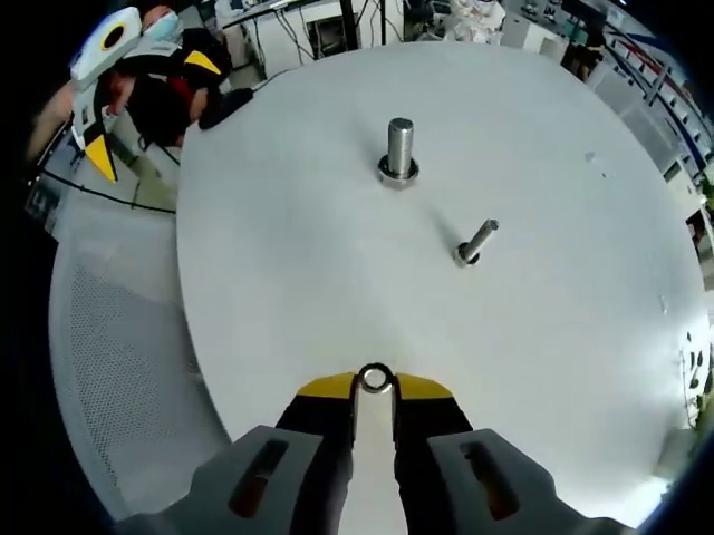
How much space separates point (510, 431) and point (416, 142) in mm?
295

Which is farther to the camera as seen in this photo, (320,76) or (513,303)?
(320,76)

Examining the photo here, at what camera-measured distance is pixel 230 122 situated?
0.280 meters

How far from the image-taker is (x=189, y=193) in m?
0.239

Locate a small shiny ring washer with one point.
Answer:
(376,378)

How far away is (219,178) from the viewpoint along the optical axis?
23.8 cm

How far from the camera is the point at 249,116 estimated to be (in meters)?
0.276

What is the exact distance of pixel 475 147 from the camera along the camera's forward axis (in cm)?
21.9

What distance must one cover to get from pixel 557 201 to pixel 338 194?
0.791ft

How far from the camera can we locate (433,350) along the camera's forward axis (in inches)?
6.44

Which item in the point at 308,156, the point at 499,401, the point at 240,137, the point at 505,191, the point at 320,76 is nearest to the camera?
the point at 499,401

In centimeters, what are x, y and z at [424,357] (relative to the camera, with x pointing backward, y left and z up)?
(-16.3, -4.3, -6.3)

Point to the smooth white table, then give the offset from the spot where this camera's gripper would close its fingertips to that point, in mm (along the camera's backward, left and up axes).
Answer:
(280,278), offset (-65, 75, 57)

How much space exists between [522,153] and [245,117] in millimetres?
395

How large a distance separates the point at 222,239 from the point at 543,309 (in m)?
0.312

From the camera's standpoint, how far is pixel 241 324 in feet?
0.593

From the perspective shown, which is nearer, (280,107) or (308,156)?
(308,156)

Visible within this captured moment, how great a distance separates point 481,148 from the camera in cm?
21.8

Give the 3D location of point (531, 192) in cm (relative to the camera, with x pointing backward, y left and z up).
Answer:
(-19.7, -17.8, 8.6)
